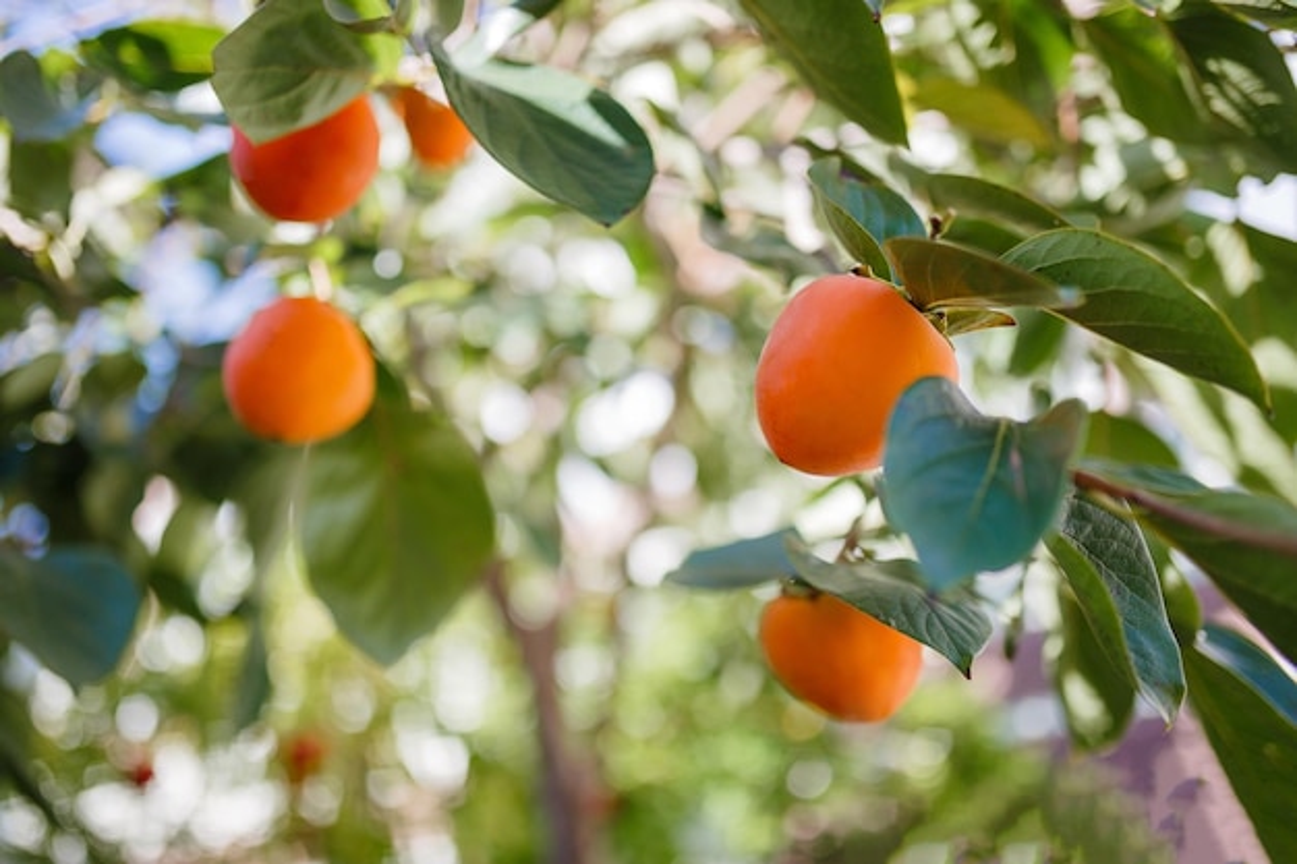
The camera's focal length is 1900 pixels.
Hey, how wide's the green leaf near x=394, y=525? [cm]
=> 9.7 cm wide.
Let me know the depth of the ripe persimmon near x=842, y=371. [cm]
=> Roughly 59.8 cm from the viewpoint.
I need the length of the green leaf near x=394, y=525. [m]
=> Around 0.139 m long.
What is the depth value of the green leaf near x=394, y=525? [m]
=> Estimated at 0.956 m.
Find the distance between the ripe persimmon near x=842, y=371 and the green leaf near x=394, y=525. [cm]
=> Close to 41.0 cm.
